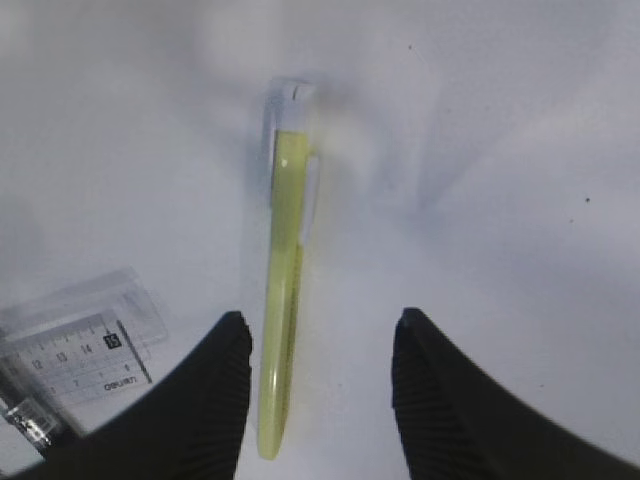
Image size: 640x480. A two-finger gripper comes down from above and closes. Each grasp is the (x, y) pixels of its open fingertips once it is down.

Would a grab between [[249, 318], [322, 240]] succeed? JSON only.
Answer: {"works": false, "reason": "slips"}

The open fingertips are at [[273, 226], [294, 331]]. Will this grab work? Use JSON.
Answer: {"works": false, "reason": "too_narrow"}

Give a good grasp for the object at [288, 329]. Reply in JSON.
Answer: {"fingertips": [[235, 276], [333, 287]]}

